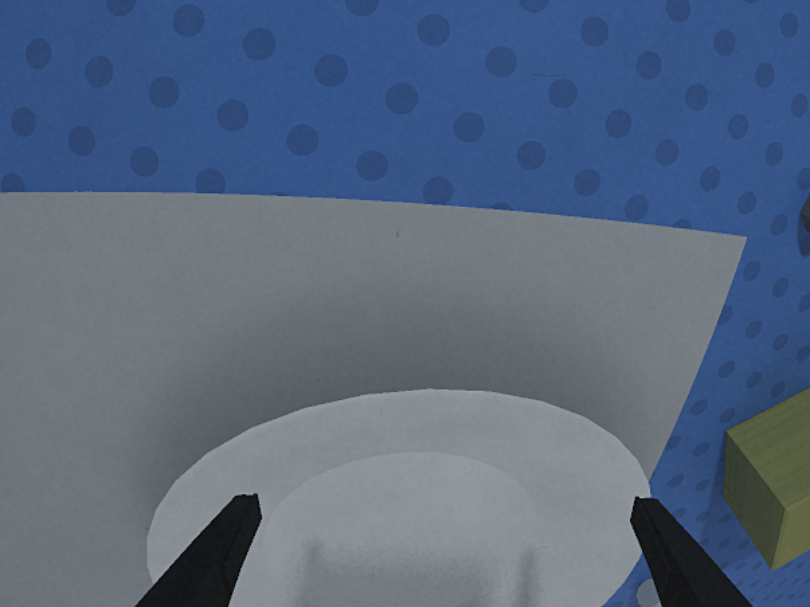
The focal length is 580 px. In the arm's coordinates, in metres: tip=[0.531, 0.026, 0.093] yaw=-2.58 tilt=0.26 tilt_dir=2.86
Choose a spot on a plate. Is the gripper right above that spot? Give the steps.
Plate: pixel (418, 512)
Spot straight below the gripper: (403, 322)
Error right in the picture ≈ 0.002 m
Error up in the picture ≈ -0.083 m
Picture right, in the arm's axes = (cos(yaw), sin(yaw)) = (cos(-2.58), sin(-2.58)) = (-0.846, -0.533)
Picture up, in the arm's axes = (-sin(yaw), cos(yaw)) = (0.533, -0.846)
Move = error right * picture right + error up * picture up = 0.002 * (-0.846, -0.533) + (-0.083) * (0.533, -0.846) = (-0.046, 0.069) m
Goal = tip + move = (0.531, 0.026) + (-0.046, 0.069) = (0.485, 0.095) m
Length of the move = sqrt((-0.046)^2 + 0.069^2) = 0.083 m
Lined up (within 0.02 m)? 0.083 >= 0.02, so no
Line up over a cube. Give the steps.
Cube: pixel (797, 474)
Spot straight below the gripper: (403, 322)
Error right in the picture ≈ 0.150 m
Error up in the picture ≈ -0.065 m
Picture right, in the arm's axes = (cos(yaw), sin(yaw)) = (cos(-2.58), sin(-2.58)) = (-0.846, -0.533)
Picture up, in the arm's axes = (-sin(yaw), cos(yaw)) = (0.533, -0.846)
Move = error right * picture right + error up * picture up = 0.150 * (-0.846, -0.533) + (-0.065) * (0.533, -0.846) = (-0.162, -0.025) m
Goal = tip + move = (0.531, 0.026) + (-0.162, -0.025) = (0.369, 0.001) m
Length of the move = sqrt((-0.162)^2 + (-0.025)^2) = 0.164 m
Already lined up (within 0.02 m)? 0.164 >= 0.02, so no
